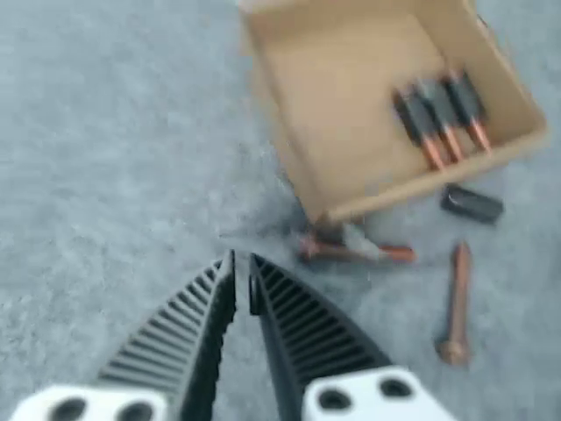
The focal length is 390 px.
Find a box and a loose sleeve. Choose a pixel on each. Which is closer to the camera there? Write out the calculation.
Box: at (351, 105), depth ≈ 27.5 cm
Loose sleeve: at (472, 204), depth ≈ 25.0 cm
Compare the depths: 25.0 < 27.5
Closer to the camera: loose sleeve
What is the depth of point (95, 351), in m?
0.221
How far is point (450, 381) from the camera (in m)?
0.219
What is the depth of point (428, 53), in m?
0.291
